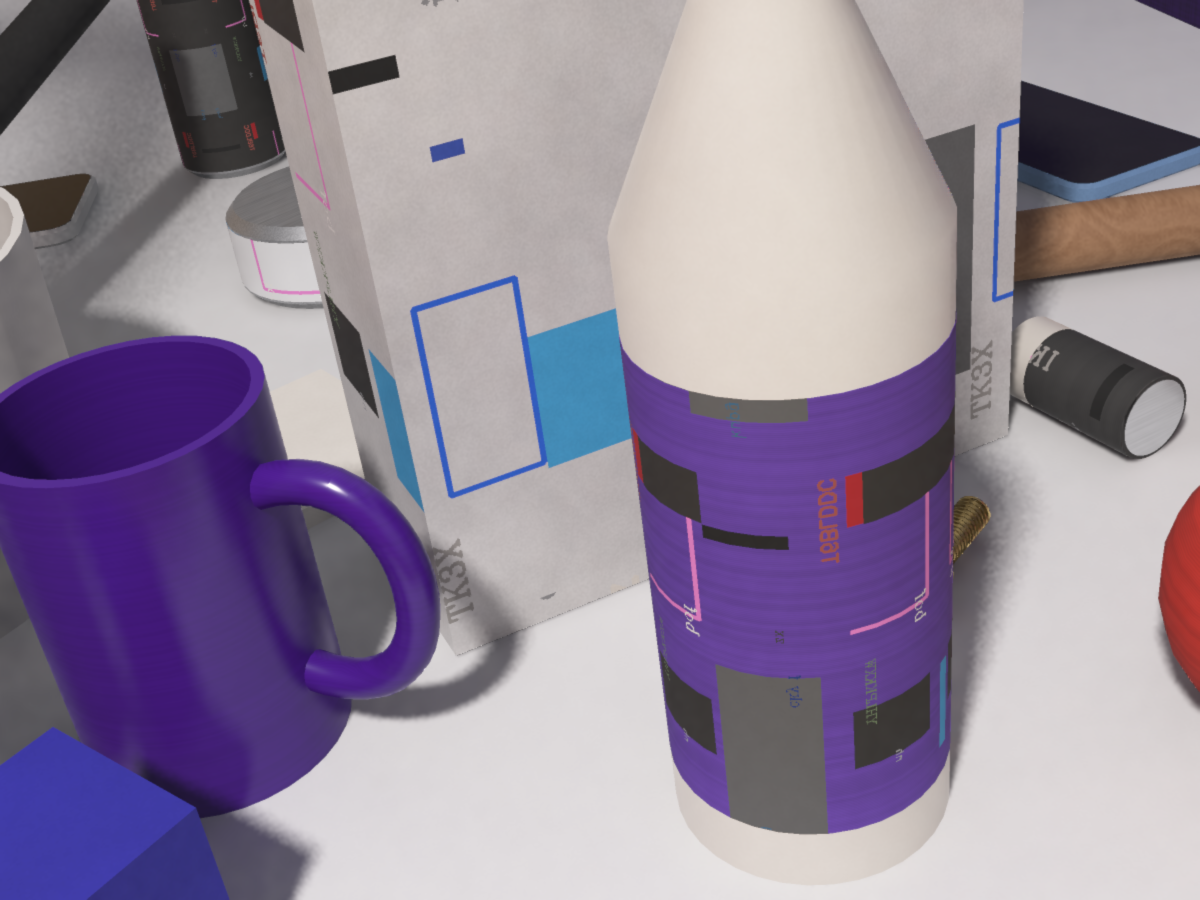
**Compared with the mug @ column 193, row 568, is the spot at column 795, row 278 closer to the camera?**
yes

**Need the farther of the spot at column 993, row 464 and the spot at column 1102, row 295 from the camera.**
The more distant is the spot at column 1102, row 295.

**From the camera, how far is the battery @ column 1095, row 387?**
About 41.2 centimeters from the camera.

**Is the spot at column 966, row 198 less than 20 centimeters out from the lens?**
no

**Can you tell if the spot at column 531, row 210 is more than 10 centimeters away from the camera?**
yes

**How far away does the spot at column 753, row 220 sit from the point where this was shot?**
Roughly 22.8 centimeters from the viewpoint.

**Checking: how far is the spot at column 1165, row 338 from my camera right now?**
Looks like 47.3 centimeters.

